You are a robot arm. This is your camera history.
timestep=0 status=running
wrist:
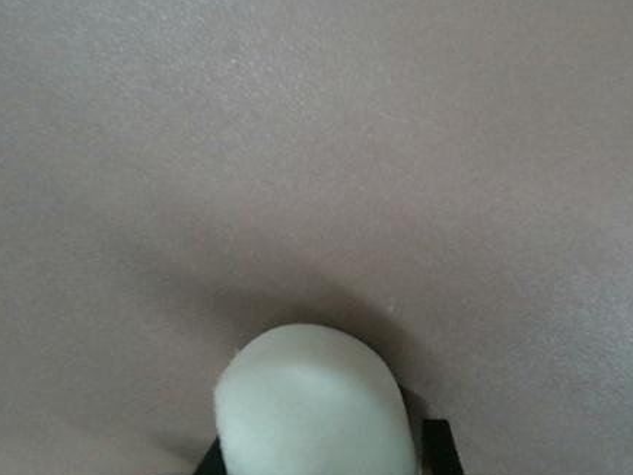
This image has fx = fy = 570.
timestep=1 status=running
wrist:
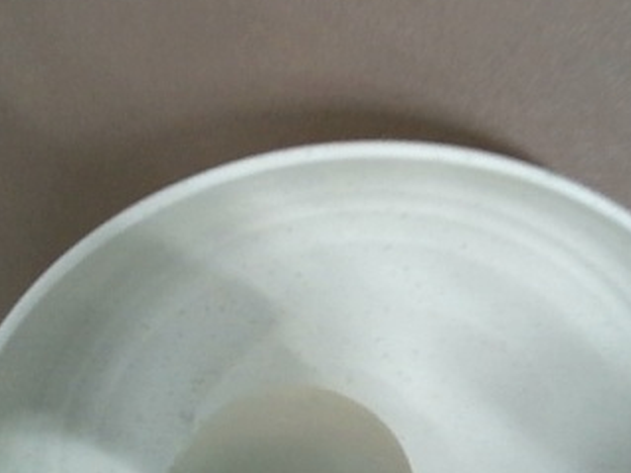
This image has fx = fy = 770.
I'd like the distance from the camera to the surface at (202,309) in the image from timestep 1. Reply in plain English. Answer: Around 18 centimeters.
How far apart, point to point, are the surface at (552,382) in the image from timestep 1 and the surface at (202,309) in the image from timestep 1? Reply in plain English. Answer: roughly 9 centimeters
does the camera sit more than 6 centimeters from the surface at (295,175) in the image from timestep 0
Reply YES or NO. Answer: YES
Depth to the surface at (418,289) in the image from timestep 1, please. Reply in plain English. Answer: Somewhere near 18 centimeters.
